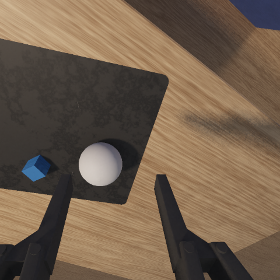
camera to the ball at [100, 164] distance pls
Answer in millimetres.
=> 275 millimetres
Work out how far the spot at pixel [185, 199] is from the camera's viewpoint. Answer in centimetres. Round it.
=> 44 centimetres
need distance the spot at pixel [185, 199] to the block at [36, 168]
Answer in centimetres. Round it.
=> 32 centimetres
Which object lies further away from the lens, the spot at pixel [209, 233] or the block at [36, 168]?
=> The spot at pixel [209, 233]
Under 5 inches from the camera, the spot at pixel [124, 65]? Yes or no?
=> No
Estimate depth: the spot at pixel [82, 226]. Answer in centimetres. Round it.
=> 48 centimetres
